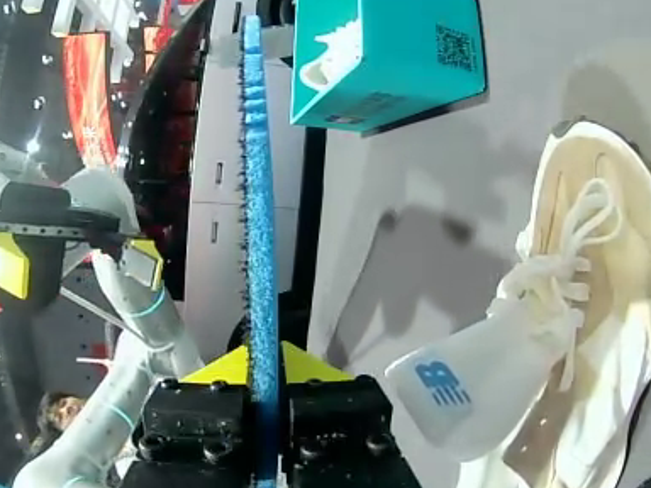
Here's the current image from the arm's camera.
Question: Looking at this photo, is pixel x=334, y=344 or pixel x=0, y=414 farther from where the picture was taken?
Answer: Pixel x=0, y=414

Question: Looking at this photo, is pixel x=458, y=49 or pixel x=541, y=270 farther from where the picture was taken?
Answer: Pixel x=458, y=49

Question: Looking at this photo, is pixel x=516, y=139 or pixel x=61, y=44 farther from where the picture was taken?
Answer: Pixel x=61, y=44

Question: What's the camera depth reading for pixel x=11, y=429? Give it in centimeters.
Answer: 378.6 centimeters

Question: Q: distance between pixel x=0, y=414 and pixel x=458, y=49? Give it in centimeters.
Answer: 708.4 centimeters

